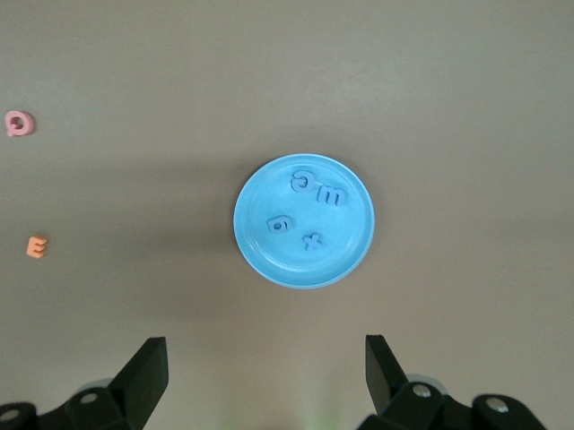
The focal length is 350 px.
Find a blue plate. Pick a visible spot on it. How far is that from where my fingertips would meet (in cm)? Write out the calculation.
Where the fingertips would meet: at (266, 342), depth ~ 16.4 cm
Blue plate: at (303, 217), depth ~ 51.0 cm
Ahead = object depth - fingertip depth = 51.0 - 16.4 = 34.6 cm
Right of the fingertips ~ 3.2 cm
Down from the fingertips ~ -5.9 cm
Straight-line distance = sqrt(ahead**2 + right**2 + down**2) = sqrt(34.6**2 + 3.2**2 + (-5.9)**2) = 35.2 cm
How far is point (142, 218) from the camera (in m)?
0.52
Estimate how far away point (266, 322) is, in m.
0.56
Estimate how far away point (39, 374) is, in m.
0.59
